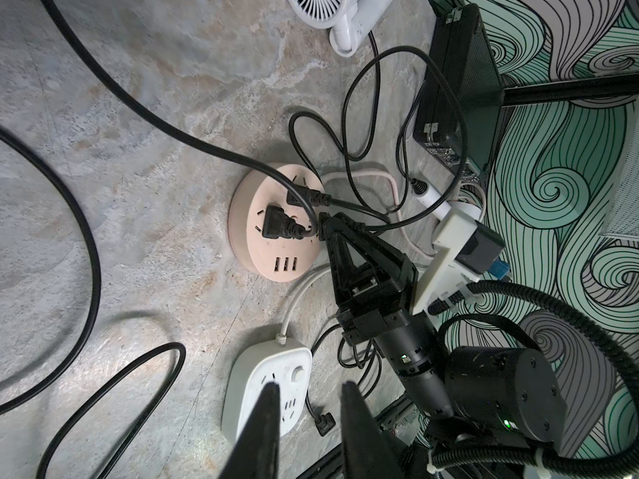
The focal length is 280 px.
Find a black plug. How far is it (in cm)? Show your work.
Position in the image: (280, 225)
Endpoints: (264, 220), (303, 226)
Size in the image = sqrt((303 - 264)**2 + (226 - 220)**2) = 39 px
True size ~ 3.5 cm
Distance from the camera = focal length * true size / size in the image = 280 * 3.5 / 39 = 25.1 cm
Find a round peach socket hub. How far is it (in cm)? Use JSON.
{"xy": [280, 259], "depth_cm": 27.3}
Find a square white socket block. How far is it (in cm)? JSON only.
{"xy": [269, 362], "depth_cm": 28.4}
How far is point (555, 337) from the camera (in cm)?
64.5
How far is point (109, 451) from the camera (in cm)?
21.5
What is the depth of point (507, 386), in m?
0.202
